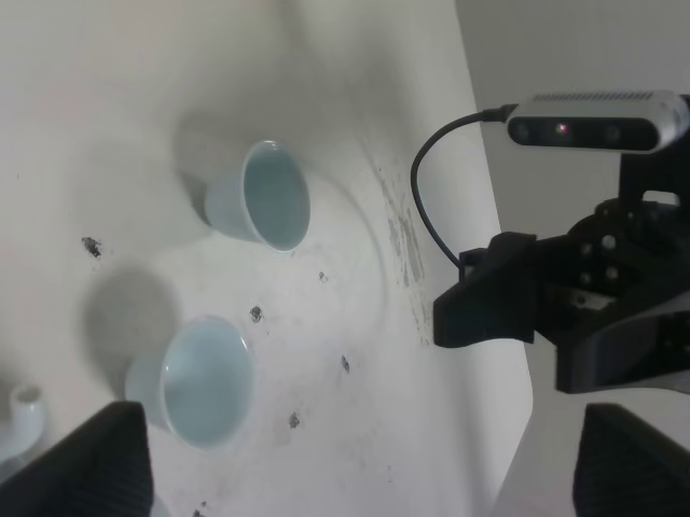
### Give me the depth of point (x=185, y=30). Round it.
approx. 14 in

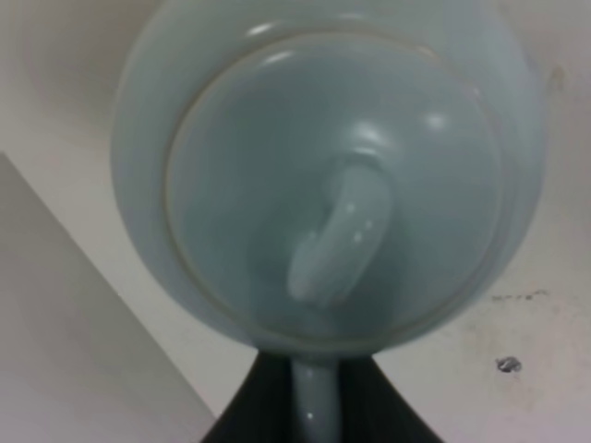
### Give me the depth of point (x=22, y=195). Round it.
approx. 12 in

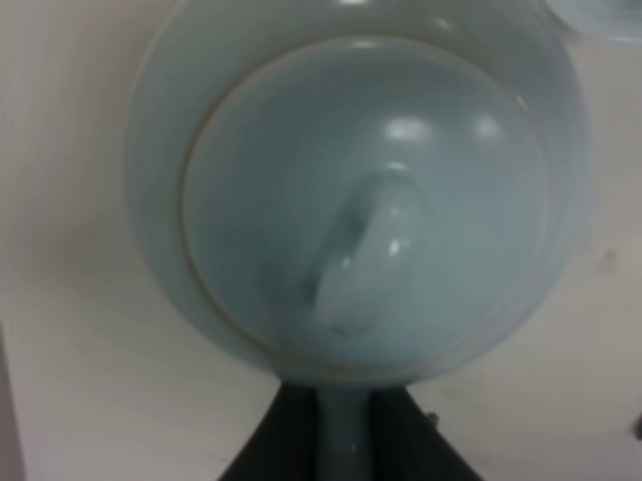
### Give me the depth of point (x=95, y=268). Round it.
approx. 10 in

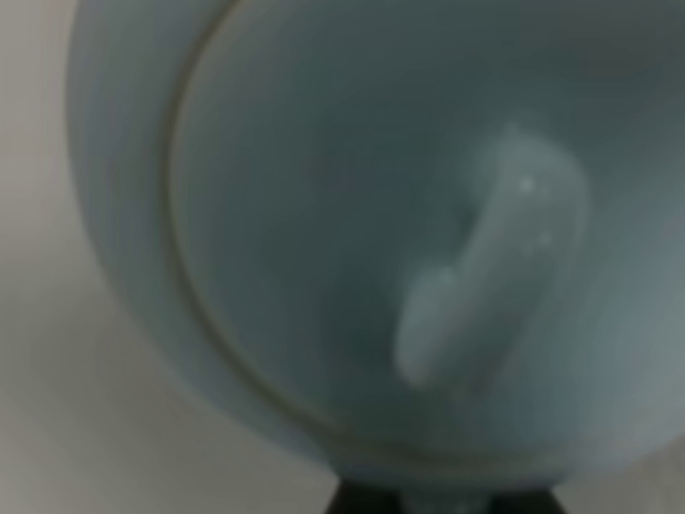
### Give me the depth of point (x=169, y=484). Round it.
approx. 9 in

